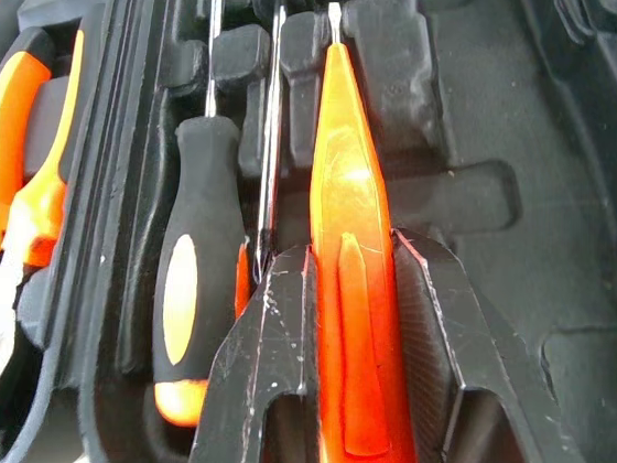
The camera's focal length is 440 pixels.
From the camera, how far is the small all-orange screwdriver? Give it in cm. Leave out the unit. 8.3
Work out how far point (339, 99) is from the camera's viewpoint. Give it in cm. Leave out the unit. 10.9
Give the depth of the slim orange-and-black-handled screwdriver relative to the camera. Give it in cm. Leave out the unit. 10.4
